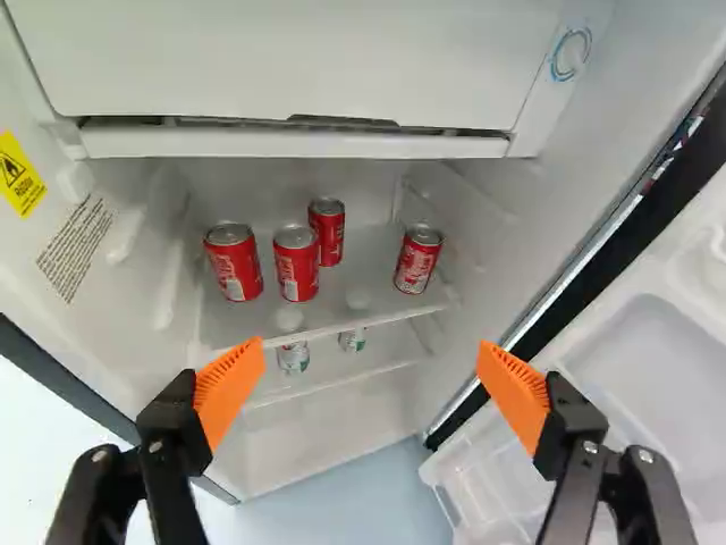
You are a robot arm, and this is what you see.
Where along the depth axis is pixel column 420, row 42, counting from the camera? Roughly is fine. 177 millimetres
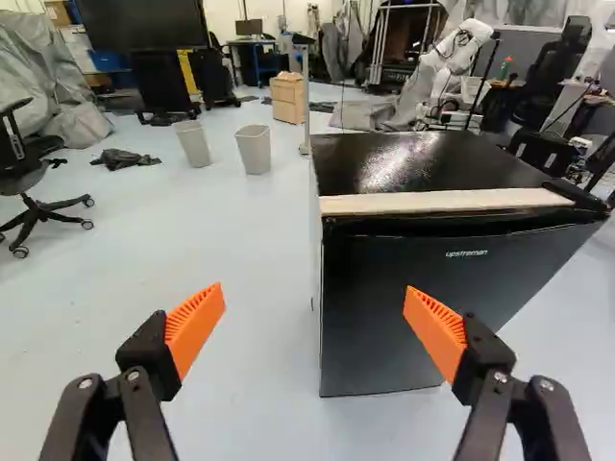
Where along the depth axis is the door near column 380, row 274, counting from the camera? Roughly is fine. 396 millimetres
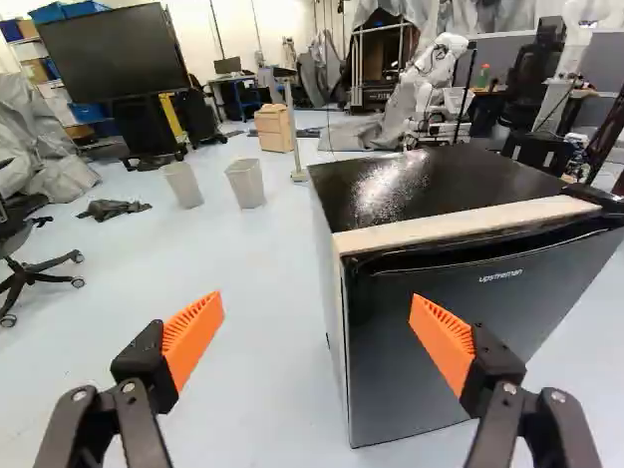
Where along the depth axis is the fridge near column 460, row 305, counting from the camera? Roughly is fine. 372 millimetres
